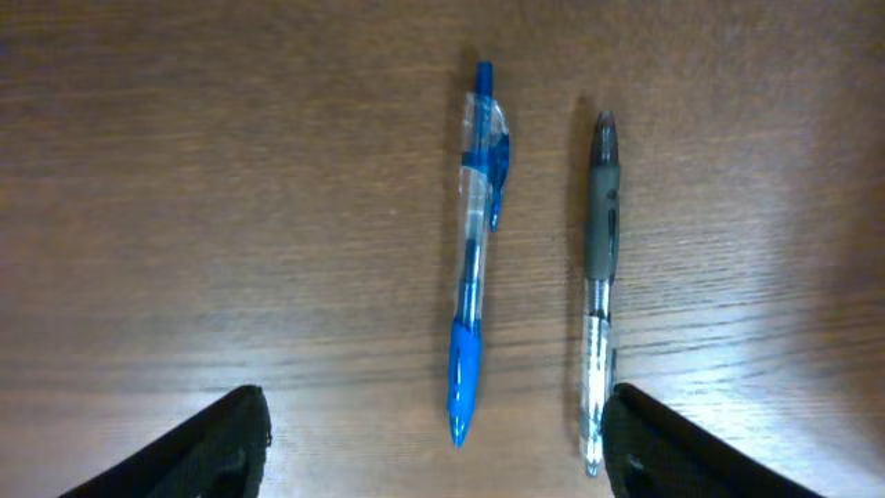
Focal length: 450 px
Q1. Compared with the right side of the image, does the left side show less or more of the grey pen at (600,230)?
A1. Less

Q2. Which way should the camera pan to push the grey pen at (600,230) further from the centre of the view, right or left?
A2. Left

